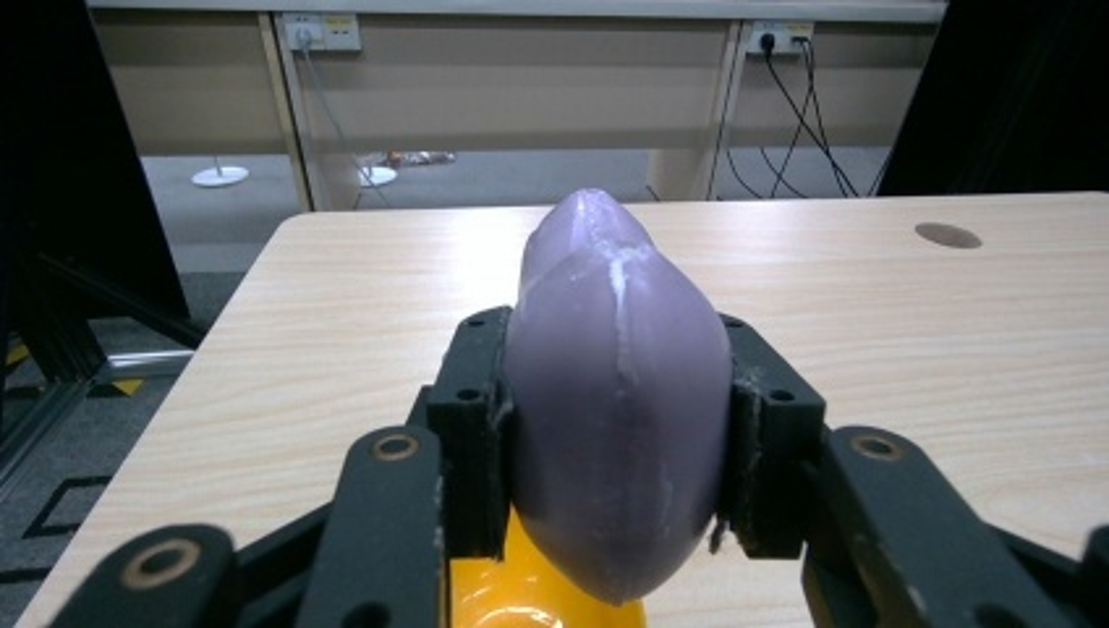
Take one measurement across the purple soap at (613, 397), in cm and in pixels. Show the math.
Physical span ≈ 2.9 cm
Endpoints: (516, 397), (725, 397)
Span in the image = 725 − 516 = 209 px
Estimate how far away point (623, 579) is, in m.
0.077
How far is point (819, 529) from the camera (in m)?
0.073
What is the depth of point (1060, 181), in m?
1.260
